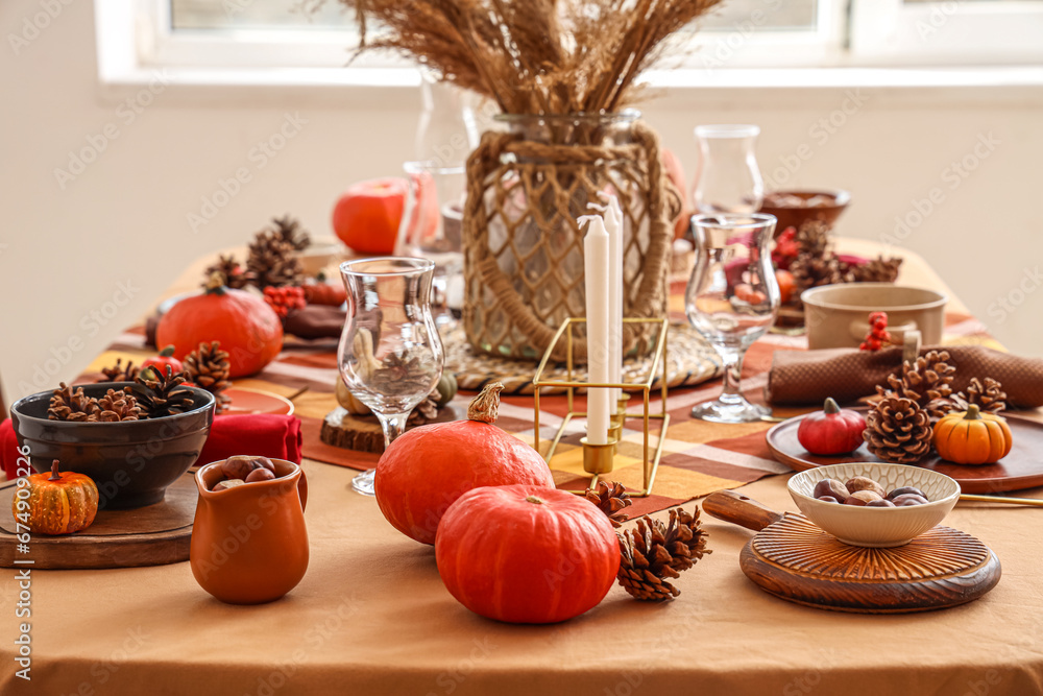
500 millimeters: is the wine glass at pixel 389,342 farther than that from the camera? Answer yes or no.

yes

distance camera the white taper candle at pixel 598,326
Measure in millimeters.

Roughly 1347 millimeters.

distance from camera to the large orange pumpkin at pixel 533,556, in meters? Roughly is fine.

Looks like 1.08 meters.

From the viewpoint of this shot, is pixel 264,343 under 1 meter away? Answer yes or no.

no

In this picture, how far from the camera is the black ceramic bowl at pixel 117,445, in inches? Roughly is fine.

About 48 inches.

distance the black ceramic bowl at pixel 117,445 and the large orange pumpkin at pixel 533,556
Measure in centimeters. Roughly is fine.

About 36 centimeters apart.

